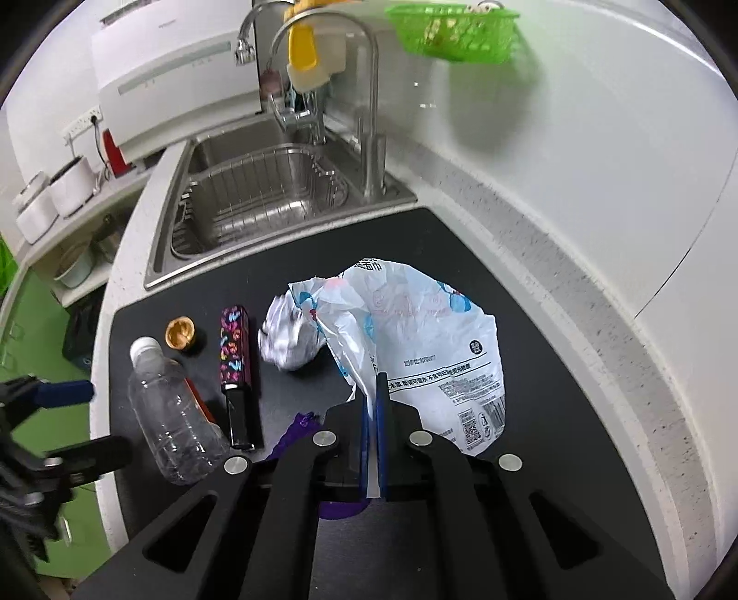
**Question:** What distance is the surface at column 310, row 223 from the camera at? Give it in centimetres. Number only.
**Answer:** 34.1

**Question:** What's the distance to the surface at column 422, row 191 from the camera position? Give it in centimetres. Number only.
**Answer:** 40.1

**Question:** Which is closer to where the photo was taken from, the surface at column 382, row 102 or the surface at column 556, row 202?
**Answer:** surface at column 556, row 202

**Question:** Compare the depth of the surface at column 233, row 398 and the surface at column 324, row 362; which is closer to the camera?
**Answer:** surface at column 233, row 398

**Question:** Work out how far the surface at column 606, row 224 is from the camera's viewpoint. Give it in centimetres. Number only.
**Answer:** 19.0

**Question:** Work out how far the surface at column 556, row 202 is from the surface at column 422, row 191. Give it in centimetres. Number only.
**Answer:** 21.4

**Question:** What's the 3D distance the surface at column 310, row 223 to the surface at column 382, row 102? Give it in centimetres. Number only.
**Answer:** 33.8

